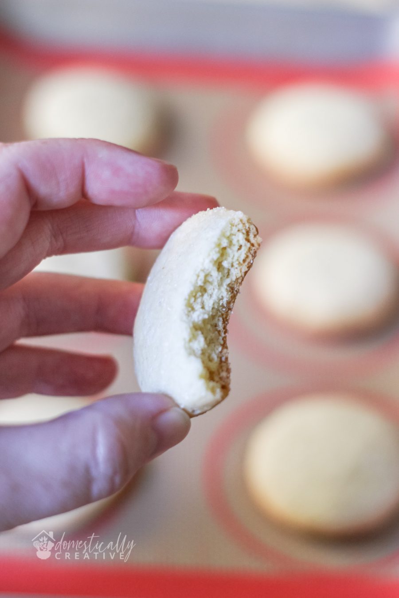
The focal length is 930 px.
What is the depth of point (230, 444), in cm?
30.8
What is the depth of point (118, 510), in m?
0.290
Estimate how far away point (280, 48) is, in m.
0.411
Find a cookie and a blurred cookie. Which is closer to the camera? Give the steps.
Cookie: pixel (193, 308), depth ≈ 21.1 cm
Blurred cookie: pixel (317, 134), depth ≈ 37.6 cm
Compare the depths: 21.1 < 37.6
Answer: cookie
